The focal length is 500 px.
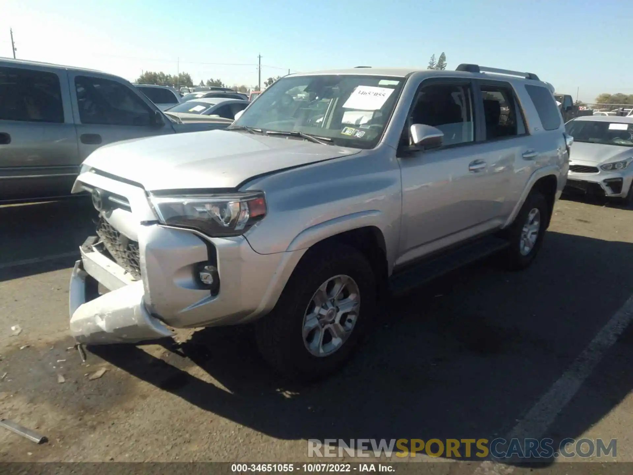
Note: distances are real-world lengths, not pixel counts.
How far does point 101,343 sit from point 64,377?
36 cm

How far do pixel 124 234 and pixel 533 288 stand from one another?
3954mm

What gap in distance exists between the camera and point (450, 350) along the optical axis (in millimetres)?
3693

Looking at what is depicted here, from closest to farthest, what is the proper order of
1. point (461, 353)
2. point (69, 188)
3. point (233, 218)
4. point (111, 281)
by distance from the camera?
point (233, 218) < point (111, 281) < point (461, 353) < point (69, 188)

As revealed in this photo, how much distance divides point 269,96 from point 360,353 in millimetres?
2410

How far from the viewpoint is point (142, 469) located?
2.42m

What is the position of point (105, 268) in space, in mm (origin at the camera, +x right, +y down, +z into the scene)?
(-1303, 193, 3102)

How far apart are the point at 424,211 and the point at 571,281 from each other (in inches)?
101

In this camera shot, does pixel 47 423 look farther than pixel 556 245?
No

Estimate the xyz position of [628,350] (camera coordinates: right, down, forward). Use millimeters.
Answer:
(2402, 869, 3863)

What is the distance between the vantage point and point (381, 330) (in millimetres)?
3967

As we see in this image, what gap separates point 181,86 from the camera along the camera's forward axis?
6003 centimetres

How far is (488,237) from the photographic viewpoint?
4926mm

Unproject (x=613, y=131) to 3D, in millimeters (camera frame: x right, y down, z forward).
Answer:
(5954, -2126, 10062)

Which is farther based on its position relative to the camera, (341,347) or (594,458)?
(341,347)

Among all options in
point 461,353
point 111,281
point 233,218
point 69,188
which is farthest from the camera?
point 69,188

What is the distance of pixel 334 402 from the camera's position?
300 cm

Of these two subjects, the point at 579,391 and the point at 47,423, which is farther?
the point at 579,391

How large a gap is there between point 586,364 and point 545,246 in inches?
124

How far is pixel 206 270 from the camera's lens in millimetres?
2541

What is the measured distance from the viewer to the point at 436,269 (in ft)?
13.0

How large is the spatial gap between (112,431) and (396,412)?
1.57 meters

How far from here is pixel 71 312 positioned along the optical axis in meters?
3.15
